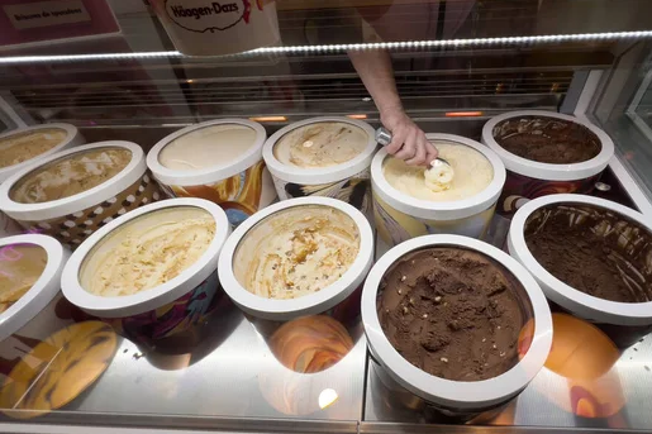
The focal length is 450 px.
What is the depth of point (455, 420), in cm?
49.1
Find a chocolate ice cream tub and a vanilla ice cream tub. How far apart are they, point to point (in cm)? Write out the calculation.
Chocolate ice cream tub: at (604, 262), depth ≈ 63.3 cm
Vanilla ice cream tub: at (151, 270), depth ≈ 63.1 cm
Gap in the image plane ≈ 63.1 cm
Depth gap = 63.3 - 63.1 = 0.2 cm
Straight-line distance = sqrt(gap in the image plane^2 + depth gap^2) = sqrt(63.1^2 + 0.2^2) = 63.1 cm
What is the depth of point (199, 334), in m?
0.62
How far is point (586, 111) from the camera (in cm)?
79.6
